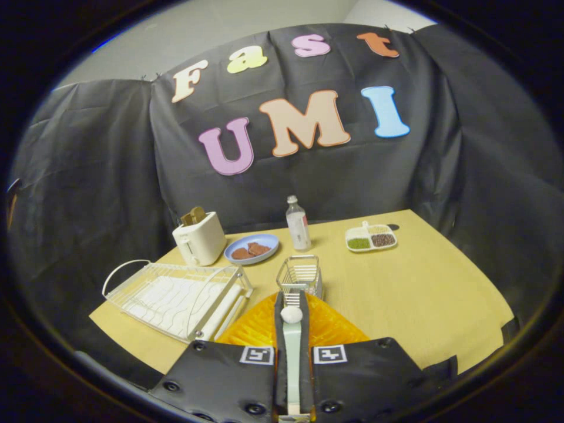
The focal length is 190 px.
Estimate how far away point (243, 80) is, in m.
0.729
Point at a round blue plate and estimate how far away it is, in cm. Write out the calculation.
Pixel: (267, 239)
Edges: (226, 258), (278, 240)
Span in pixels = √((278 − 226)² + (258 − 240)²) = 55 px
Actual span ≈ 21.2 cm
Distance = focal length × actual span / span in pixels = 190 × 21.2 / 55 = 73.2 cm
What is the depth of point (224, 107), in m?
0.801
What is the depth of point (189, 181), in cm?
98.9
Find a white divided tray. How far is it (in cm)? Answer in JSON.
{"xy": [363, 232], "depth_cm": 66.0}
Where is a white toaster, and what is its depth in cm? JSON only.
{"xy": [198, 238], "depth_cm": 63.3}
